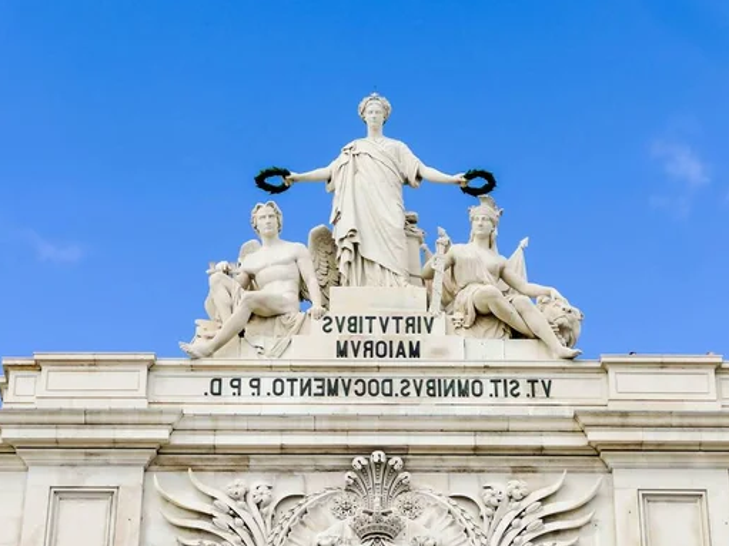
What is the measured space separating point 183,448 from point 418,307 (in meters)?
4.16

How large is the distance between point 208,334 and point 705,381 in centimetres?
691

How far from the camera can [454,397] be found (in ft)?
98.1

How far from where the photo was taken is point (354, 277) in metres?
31.9

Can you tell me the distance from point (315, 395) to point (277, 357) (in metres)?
0.94

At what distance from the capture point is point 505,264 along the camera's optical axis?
105 ft

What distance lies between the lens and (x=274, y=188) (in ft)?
109

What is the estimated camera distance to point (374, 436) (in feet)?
96.4

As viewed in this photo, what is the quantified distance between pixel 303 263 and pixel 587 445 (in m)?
5.18

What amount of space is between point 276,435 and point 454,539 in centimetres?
274

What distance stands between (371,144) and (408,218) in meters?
1.27

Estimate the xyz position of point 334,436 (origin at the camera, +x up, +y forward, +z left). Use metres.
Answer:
(-2.18, 29.38, 0.40)

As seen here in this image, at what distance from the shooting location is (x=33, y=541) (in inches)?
1133

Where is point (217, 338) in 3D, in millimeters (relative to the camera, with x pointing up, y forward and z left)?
(-908, 30608, 2032)

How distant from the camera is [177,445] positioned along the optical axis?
2941cm

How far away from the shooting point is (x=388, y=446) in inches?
1155

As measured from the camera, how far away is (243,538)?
94.6 feet

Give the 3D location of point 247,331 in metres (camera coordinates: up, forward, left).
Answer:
(-0.82, 31.11, 1.64)
